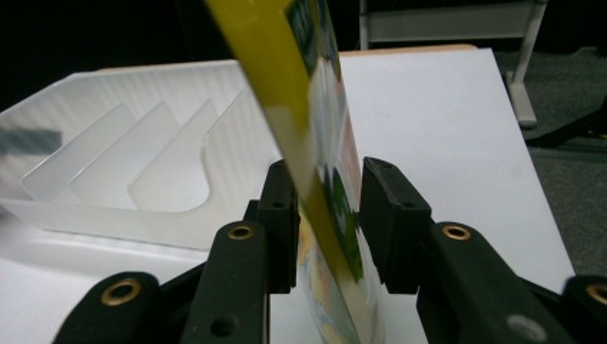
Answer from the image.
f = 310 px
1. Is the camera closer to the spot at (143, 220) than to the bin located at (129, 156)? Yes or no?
Yes
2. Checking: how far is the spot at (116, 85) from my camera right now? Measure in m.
Around 0.325 m
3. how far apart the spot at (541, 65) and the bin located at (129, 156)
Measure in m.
Around 2.072 m
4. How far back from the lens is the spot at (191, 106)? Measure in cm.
Around 31.7 cm
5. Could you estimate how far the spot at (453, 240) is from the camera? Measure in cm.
Around 6.7 cm
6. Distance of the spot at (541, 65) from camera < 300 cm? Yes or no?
Yes
